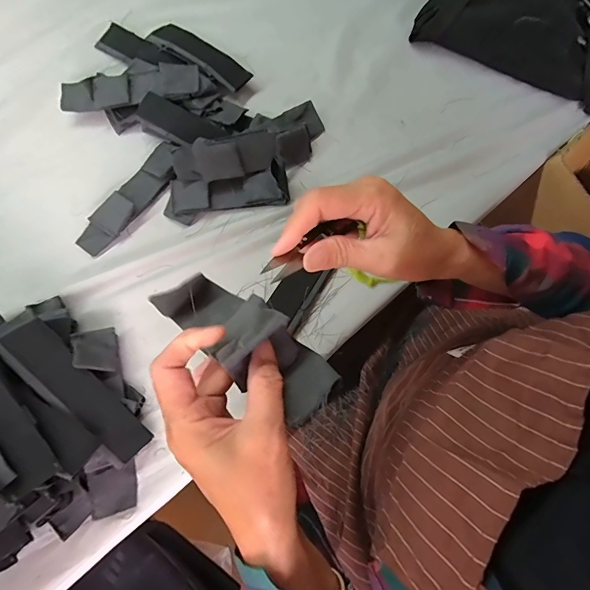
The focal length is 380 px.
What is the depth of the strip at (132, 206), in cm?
50.9
